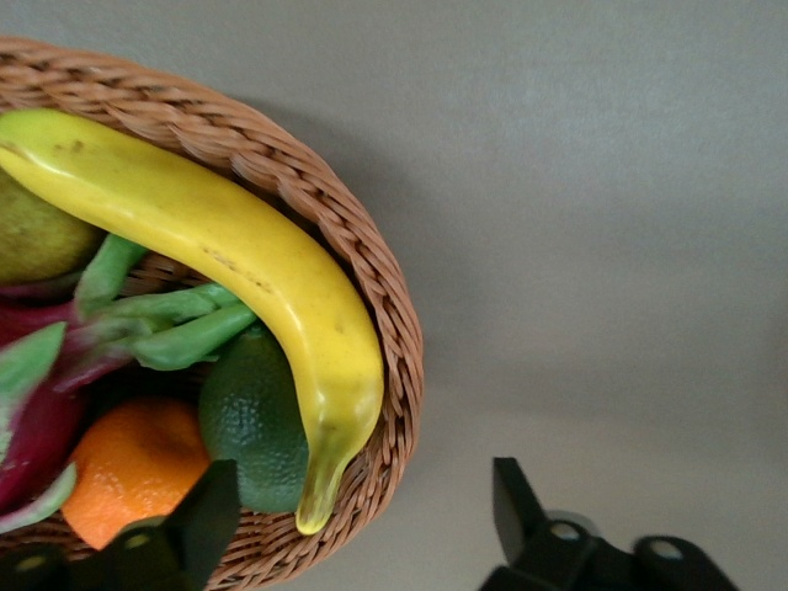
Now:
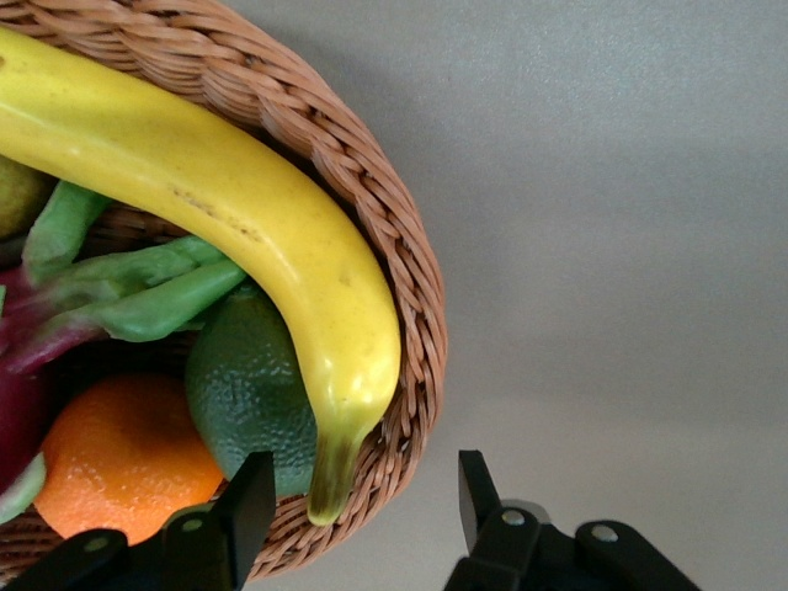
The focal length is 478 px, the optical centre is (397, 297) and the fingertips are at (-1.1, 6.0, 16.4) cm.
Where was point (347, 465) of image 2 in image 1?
[331, 485]
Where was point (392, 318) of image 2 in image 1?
[377, 361]
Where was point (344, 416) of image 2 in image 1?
[331, 443]
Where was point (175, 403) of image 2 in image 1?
[188, 424]
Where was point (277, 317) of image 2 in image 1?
[281, 355]
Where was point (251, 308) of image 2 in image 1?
[260, 346]
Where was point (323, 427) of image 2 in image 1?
[313, 452]
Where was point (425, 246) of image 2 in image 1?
[407, 304]
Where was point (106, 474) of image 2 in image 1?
[126, 483]
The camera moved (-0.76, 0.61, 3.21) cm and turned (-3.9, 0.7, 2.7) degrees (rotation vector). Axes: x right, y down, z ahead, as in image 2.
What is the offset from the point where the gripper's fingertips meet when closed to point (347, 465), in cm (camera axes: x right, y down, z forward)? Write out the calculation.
Match in image 1: (331, 485)
Lens distortion: small
Without the rotation = (331, 485) rotated by (3.9, -0.7, -2.7) degrees = (335, 452)
Shift in y = 452 - 465 = -13 px
Pixels from centre = 452 - 297 = 155 px
Depth = (focal length * move down - pixels from centre * move ahead) / shift = (478 * 0.61 - 155 * 3.21) / (-13) = (291.58 - 497.55) / (-13) = -205.97 / (-13) = 15.8 cm
Right of the camera = (x - centre x) * depth / focal length = (347 - 397) * 15.8 / 478 = -1.7 cm
Down from the camera = (y - centre y) * depth / focal length = (465 - 297) * 15.8 / 478 = 5.6 cm
From the fingertips = (right, down, depth) - fingertips = (-1.7, 5.6, 15.8) - (-1.1, 6.0, 16.4) = (-0.6, -0.4, -0.6) cm
Would closing now pinch that exact spot? yes
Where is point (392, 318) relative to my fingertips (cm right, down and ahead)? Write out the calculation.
Match in image 1: (377, 361)
Lens distortion: small
Without the rotation = (377, 361) rotated by (3.9, -0.7, -2.7) degrees = (374, 329)
Shift in x = 374 - 392 = -18 px
Pixels from centre = 374 - 397 = -23 px
Depth = (focal length * move right - pixels from centre * move ahead) / shift = (478 * (-0.76) - (-23) * 3.21) / (-18) = (-363.28 - (-73.83)) / (-18) = -289.45 / (-18) = 16.1 cm
Right of the camera = (x - centre x) * depth / focal length = (392 - 397) * 16.1 / 478 = -0.2 cm
Down from the camera = (y - centre y) * depth / focal length = (318 - 297) * 16.1 / 478 = 0.7 cm
From the fingertips = (right, down, depth) - fingertips = (-0.2, 0.7, 16.1) - (-1.1, 6.0, 16.4) = (0.9, -5.3, -0.3) cm
Would closing now pinch that exact spot? no
